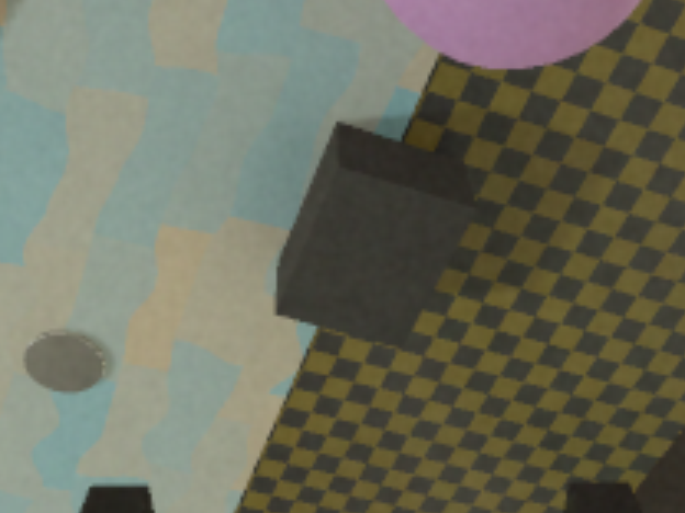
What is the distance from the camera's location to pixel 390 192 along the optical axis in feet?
0.664

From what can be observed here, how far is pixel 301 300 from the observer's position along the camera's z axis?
221 mm

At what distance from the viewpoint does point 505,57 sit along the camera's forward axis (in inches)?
6.05

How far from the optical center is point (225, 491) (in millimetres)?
298

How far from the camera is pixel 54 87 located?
20.8cm
